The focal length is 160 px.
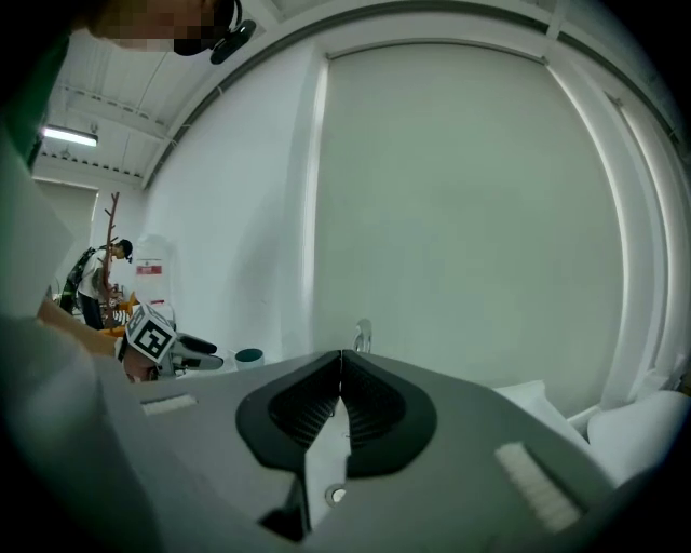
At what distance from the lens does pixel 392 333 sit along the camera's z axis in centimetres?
48.7

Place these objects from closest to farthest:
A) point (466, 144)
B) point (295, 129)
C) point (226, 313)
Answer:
point (466, 144) → point (295, 129) → point (226, 313)

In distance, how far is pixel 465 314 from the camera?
16.27 inches

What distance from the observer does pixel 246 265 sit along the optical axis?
22.33 inches

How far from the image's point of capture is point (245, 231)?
1.878 feet

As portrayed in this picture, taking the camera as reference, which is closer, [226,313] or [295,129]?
[295,129]

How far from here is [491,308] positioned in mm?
385

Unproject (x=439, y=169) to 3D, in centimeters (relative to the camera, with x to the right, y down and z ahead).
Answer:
(32.9, -35.4, 45.6)

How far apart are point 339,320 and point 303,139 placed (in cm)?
69.6

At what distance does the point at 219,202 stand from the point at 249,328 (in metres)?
0.616

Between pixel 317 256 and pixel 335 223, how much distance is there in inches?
5.27

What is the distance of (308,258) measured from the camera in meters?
0.555

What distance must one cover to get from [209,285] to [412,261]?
0.888m

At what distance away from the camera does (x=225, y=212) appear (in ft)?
2.052

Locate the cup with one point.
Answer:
[249, 355]

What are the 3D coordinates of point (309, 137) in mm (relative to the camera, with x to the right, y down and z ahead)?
(-137, -535, 533)

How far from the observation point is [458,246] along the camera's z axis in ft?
1.419

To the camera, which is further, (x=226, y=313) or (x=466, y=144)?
(x=226, y=313)
